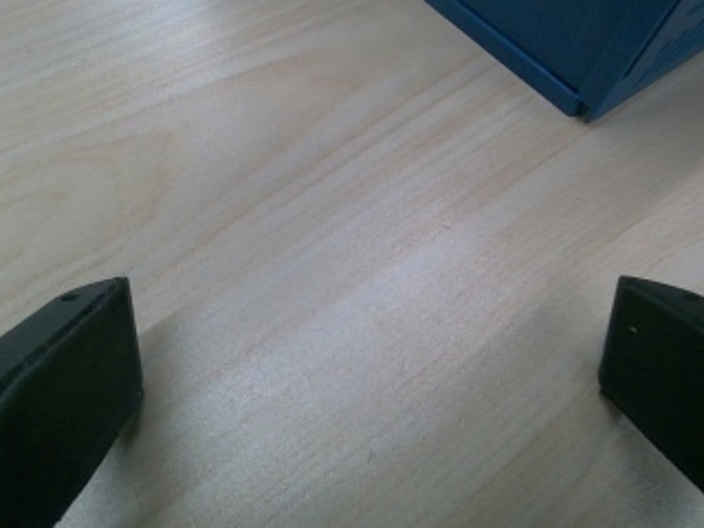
Distance, the point at x=25, y=232 to the point at x=170, y=315? Reply in plain English. The actual distance between the point at x=25, y=232 and the point at x=170, y=315 is close to 4.4 centimeters.
Is the point at x=64, y=75 nearer the camera than the point at x=647, y=300, or is it the reverse? Reply in plain English. Of the point at x=64, y=75 and the point at x=647, y=300, the lower depth value goes to the point at x=647, y=300.
Tell me how far into the scene the point at x=170, y=315 sits, measured from the camera. Reply in plain English. From the lens, the point at x=170, y=315 is about 10.3 centimeters away.
Which of these is closer to the viewer: the point at x=368, y=190 or the point at x=177, y=504? Reply in plain English. The nearer to the camera, of the point at x=368, y=190 and the point at x=177, y=504, is the point at x=177, y=504.
Estimate the camera's range to the point at x=25, y=232. Reply in plain English. The image puts the point at x=25, y=232 at a depth of 11.0 centimeters.
